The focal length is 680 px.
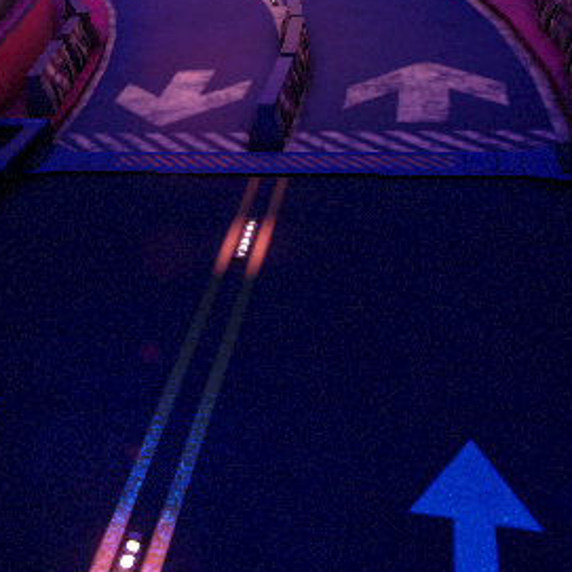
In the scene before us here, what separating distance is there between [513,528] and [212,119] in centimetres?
1080

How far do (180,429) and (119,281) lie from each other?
129 inches

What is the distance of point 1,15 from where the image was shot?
17191mm

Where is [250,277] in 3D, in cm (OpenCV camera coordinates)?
(-57, -8, 994)

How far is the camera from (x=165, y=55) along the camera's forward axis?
18.6 m

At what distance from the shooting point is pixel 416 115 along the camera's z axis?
47.6 feet

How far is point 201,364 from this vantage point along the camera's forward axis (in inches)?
328

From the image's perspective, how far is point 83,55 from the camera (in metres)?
17.8

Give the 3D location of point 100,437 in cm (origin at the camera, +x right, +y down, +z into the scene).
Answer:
(-209, 171, 724)

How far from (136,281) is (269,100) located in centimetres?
485

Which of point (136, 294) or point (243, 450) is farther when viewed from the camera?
point (136, 294)

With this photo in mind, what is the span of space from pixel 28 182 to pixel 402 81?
8152 millimetres

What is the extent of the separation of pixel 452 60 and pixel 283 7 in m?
6.60

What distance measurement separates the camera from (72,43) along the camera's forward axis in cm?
1733

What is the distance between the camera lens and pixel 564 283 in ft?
31.9

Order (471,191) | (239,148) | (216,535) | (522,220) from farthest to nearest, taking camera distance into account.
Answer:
(239,148), (471,191), (522,220), (216,535)

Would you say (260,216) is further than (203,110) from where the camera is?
No

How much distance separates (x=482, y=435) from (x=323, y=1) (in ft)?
56.2

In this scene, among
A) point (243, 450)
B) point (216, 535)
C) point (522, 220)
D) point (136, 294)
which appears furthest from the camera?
point (522, 220)

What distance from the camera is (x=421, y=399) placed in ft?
25.8

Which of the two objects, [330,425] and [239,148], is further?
[239,148]

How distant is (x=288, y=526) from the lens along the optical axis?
6.34m

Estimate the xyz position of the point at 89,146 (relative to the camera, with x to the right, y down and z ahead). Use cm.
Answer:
(-408, -281, 1404)
